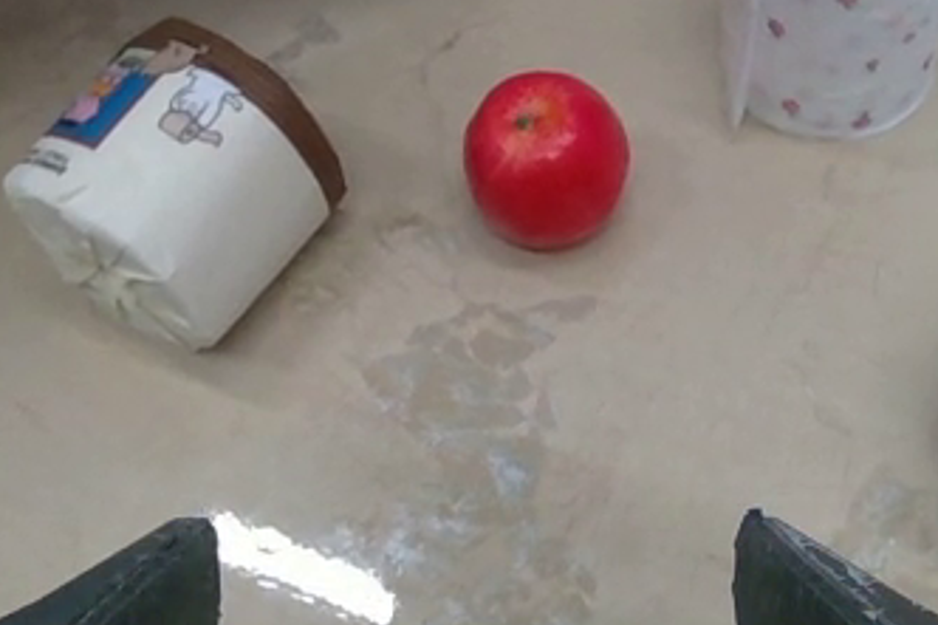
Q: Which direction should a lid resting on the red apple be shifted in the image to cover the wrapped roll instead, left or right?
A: left
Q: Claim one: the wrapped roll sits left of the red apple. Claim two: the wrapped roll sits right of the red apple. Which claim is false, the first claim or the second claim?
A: the second claim
